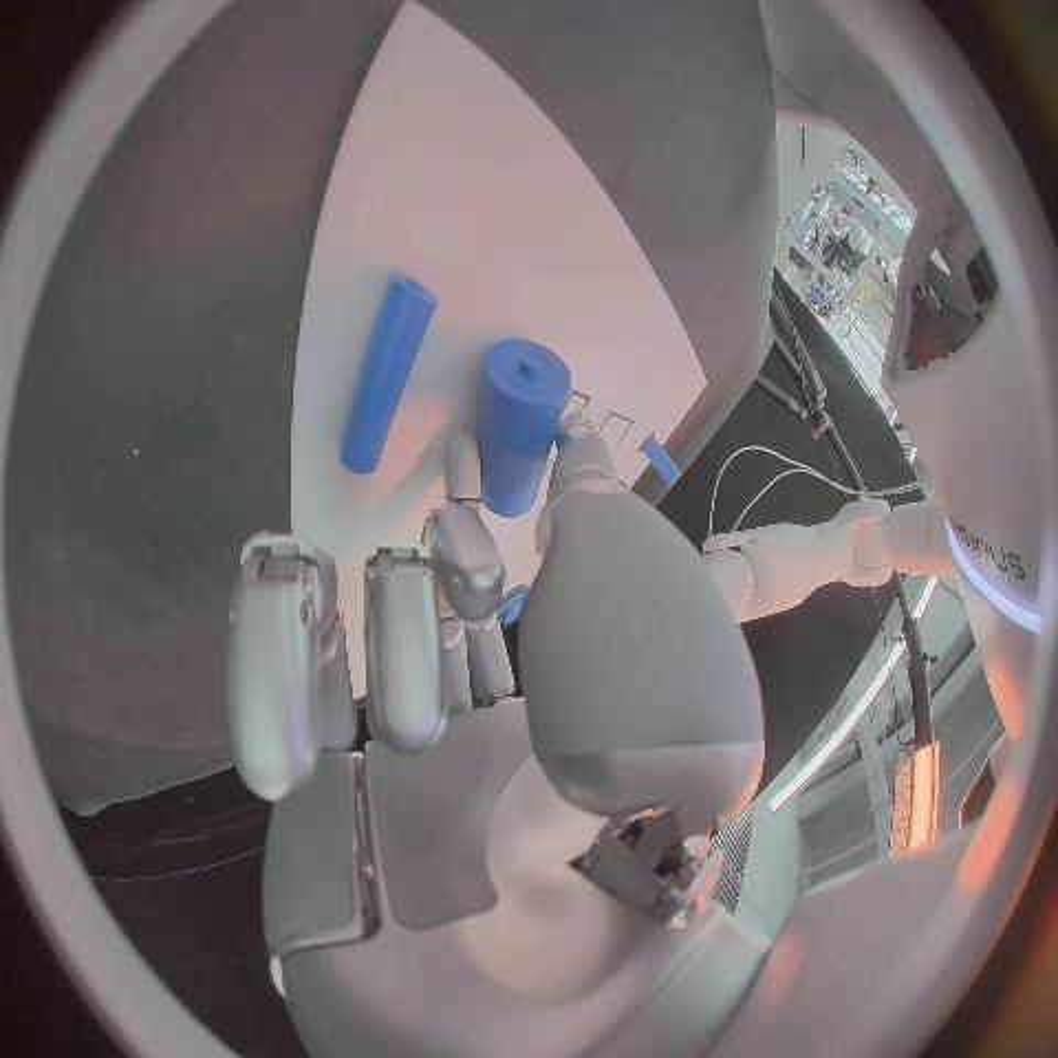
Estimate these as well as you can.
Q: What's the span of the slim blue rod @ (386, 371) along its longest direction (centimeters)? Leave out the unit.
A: 5.6
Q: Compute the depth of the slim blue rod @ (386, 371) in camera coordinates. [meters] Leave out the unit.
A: 0.081
